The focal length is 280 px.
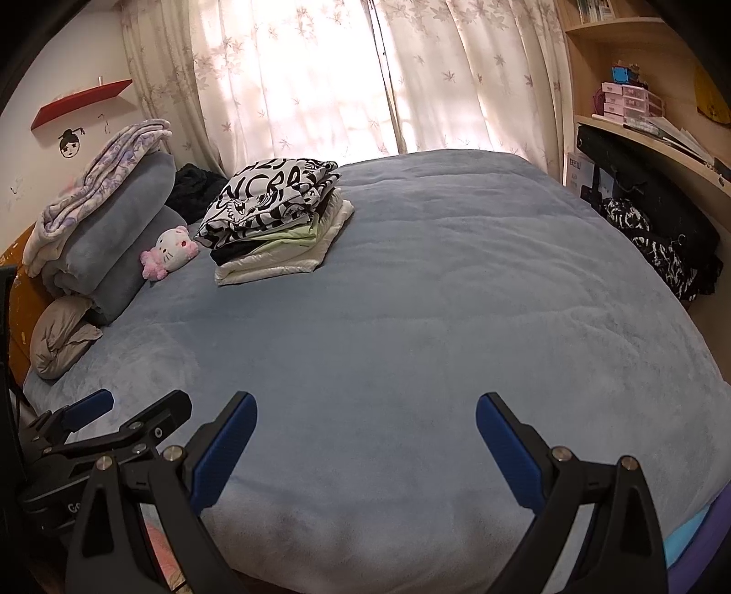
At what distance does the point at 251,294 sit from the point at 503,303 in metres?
0.49

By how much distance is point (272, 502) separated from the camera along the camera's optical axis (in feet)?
0.78

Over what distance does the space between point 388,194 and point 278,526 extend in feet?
2.76

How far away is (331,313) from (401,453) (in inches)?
10.38

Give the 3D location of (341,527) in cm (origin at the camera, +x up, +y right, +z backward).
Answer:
(-20.4, -2.4, -20.9)

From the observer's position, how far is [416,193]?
0.78 metres

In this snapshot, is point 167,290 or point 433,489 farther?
point 167,290

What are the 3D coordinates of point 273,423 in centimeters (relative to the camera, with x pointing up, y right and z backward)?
(-13.9, -11.9, -31.9)

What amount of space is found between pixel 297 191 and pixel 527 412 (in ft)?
1.74

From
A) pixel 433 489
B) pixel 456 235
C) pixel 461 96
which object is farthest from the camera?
pixel 461 96

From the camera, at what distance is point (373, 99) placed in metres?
1.04

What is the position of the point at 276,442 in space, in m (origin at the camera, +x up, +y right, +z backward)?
(-0.155, -0.109, -0.297)

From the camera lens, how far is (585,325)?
0.32 m

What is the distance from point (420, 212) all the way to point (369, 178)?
40.9 centimetres

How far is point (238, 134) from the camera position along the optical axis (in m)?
1.16

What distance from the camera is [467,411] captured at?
0.29 metres

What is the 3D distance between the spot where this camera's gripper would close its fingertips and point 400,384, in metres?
0.21

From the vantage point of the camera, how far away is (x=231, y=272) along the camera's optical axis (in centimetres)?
60.8

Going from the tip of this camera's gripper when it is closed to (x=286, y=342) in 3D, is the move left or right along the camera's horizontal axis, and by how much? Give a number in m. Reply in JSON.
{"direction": "left", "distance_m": 0.130}

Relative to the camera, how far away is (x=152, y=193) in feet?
2.29

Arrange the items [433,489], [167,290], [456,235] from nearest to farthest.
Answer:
[433,489] → [456,235] → [167,290]

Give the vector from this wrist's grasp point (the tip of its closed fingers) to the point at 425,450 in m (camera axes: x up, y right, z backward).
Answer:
(-0.105, 0.059, -0.131)

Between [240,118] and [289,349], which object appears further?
[240,118]

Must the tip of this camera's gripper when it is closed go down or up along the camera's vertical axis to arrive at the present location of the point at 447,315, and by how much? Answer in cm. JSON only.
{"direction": "up", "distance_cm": 3.4}

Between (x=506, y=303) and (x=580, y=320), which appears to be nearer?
(x=580, y=320)

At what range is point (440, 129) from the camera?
1098 millimetres

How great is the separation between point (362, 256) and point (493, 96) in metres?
1.10
